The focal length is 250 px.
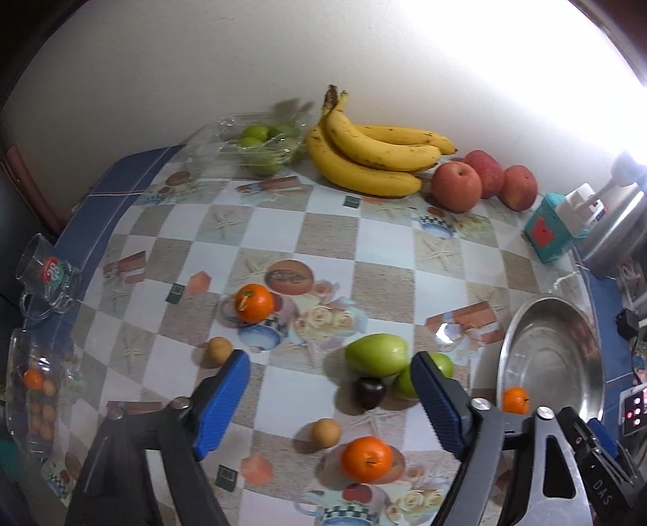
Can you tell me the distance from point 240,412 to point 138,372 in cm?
13.1

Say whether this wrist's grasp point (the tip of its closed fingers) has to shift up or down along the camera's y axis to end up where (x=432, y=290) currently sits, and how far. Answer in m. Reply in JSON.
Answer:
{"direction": "up", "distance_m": 0.029}

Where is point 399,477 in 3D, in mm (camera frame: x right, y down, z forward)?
(64, 172, 166)

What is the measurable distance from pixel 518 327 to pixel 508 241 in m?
0.150

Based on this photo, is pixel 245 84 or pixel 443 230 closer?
pixel 443 230

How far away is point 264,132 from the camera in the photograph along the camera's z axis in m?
0.357

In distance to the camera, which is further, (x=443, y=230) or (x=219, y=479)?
(x=443, y=230)

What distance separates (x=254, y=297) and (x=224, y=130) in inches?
13.71

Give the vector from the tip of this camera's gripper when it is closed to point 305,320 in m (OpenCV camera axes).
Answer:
(-0.021, -0.001, 0.108)

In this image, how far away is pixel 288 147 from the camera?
0.302 metres

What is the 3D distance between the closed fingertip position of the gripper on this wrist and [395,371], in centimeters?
8.9

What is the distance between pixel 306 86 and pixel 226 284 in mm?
344

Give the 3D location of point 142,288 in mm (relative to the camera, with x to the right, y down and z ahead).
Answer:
(-232, 5, 249)

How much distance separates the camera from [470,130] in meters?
0.317

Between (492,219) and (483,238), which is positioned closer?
(483,238)

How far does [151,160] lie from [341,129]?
1.410 feet

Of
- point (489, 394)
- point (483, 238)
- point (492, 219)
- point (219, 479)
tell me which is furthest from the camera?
point (492, 219)

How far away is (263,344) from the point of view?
0.226m

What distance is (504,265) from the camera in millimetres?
271

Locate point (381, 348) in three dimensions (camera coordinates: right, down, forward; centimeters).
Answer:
(4.3, 5.1, 19.1)

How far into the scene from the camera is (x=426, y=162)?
28.2cm

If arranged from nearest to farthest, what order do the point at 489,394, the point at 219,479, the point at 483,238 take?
the point at 219,479 < the point at 489,394 < the point at 483,238

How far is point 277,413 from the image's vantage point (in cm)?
19.5

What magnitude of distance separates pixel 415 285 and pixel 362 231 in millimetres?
88

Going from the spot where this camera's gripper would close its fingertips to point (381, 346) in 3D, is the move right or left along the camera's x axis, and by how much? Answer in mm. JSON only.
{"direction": "right", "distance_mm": 43}

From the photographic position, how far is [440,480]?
16.1 cm

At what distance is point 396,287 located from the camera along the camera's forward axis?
254 millimetres
